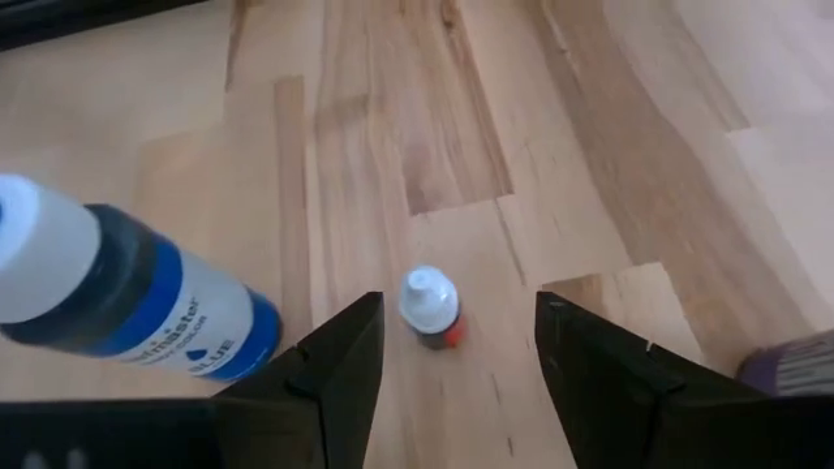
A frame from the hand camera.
> Where does the small bottle seen at 429,309 lie vertically with respect to the gripper's line of approach, according to the wrist camera?
0.5 centimeters down
> I'm trying to aim at the blue-labelled bottle seen at 124,306 — tell me the sideways and up/down shift.
7.9 centimeters to the left and 0.7 centimeters up
> In the direction the gripper is pointing, how far off is the small bottle seen at 429,309?
approximately 0.8 centimeters
> Could you tell me how far to the left or right the small bottle seen at 429,309 is from the fingers?
0.9 centimeters to the left
